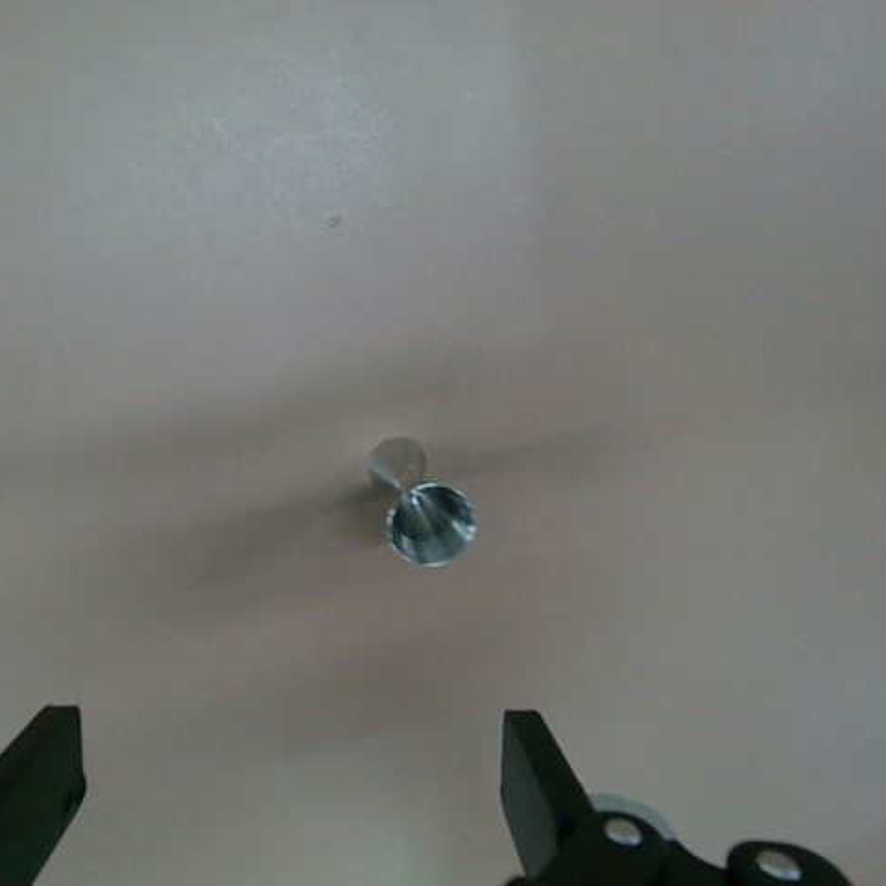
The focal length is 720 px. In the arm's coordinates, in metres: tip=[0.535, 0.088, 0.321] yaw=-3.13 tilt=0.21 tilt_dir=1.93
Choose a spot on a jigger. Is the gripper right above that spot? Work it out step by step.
Jigger: pixel (431, 517)
Going straight down, the gripper lands at: (288, 407)
Gap right in the picture ≈ 0.076 m
Gap up in the picture ≈ -0.044 m
Picture right, in the arm's axes = (cos(yaw), sin(yaw)) = (cos(-3.13), sin(-3.13)) = (-1.000, -0.012)
Picture up, in the arm's axes = (-sin(yaw), cos(yaw)) = (0.012, -1.000)
Move = gap right × picture right + gap up × picture up = 0.076 × (-1.000, -0.012) + (-0.044) × (0.012, -1.000) = (-0.077, 0.043) m
Target = tip + move = (0.535, 0.088) + (-0.077, 0.043) = (0.458, 0.131) m
Distance to move = √((-0.077)² + 0.043²) = 0.088 m
Lined up (within 0.02 m)? 0.088 ≥ 0.02, so no
